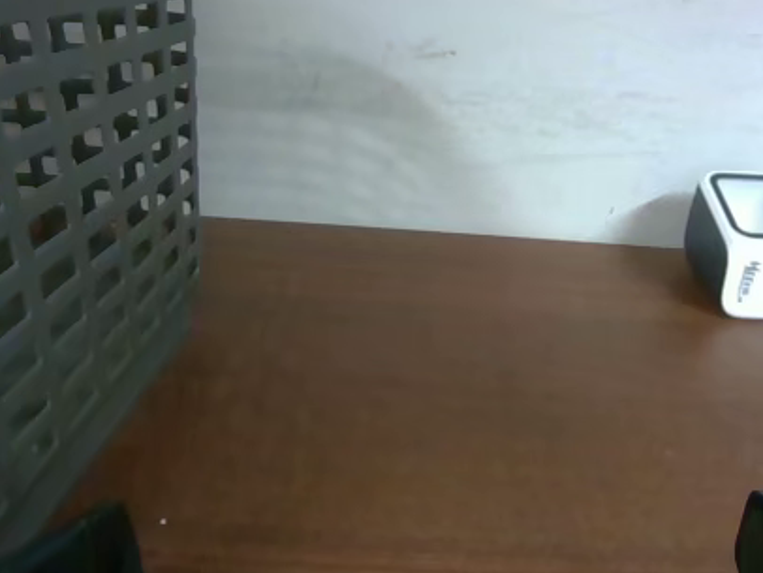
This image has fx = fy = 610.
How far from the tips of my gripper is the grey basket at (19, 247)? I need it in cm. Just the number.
22.1
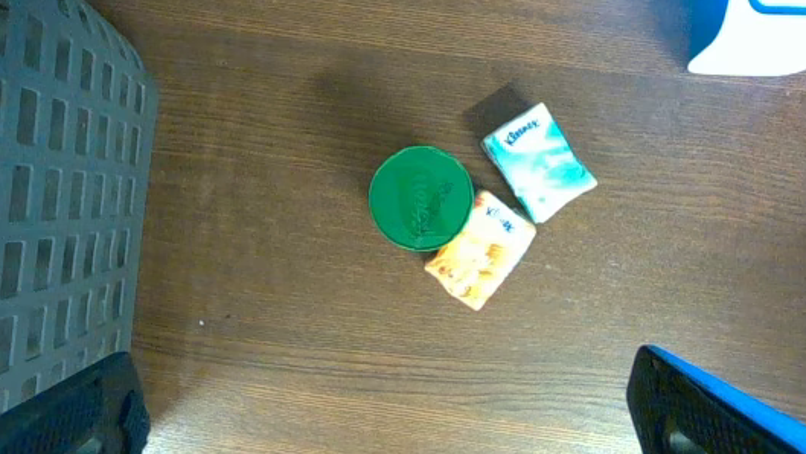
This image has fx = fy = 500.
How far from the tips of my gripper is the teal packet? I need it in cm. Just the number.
29.3
